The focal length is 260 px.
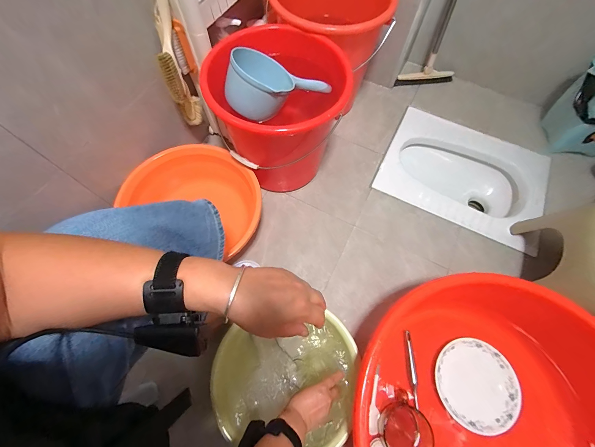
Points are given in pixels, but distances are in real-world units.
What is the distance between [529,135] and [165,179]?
1408mm

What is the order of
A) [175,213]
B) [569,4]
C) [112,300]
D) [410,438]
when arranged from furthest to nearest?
[569,4]
[410,438]
[175,213]
[112,300]

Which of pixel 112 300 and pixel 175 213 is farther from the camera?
pixel 175 213

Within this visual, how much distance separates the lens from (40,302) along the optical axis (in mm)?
233

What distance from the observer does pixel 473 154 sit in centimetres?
101.2

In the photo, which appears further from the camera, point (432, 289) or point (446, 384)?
point (446, 384)

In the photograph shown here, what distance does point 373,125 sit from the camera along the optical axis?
0.97 m

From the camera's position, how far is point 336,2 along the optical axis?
0.83 m

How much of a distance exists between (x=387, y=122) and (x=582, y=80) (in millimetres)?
612

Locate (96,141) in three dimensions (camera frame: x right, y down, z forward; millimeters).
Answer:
(-426, -173, 557)

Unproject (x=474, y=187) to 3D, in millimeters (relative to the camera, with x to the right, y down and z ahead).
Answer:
(714, -146, 1058)

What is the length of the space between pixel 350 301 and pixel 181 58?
0.77 m

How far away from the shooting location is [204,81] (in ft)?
2.07

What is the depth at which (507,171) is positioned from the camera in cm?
96.6

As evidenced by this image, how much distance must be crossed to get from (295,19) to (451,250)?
2.618 feet

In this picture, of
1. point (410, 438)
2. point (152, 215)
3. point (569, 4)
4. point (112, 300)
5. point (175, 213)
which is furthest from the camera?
point (569, 4)

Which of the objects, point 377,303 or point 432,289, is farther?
point 377,303

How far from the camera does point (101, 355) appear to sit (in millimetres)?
329

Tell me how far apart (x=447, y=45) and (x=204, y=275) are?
1.25 metres

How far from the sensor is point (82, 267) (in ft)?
0.79

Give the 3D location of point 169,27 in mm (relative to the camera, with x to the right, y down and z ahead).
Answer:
(-290, -442, 595)

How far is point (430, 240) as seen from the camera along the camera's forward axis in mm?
823

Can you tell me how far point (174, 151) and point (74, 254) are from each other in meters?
0.60
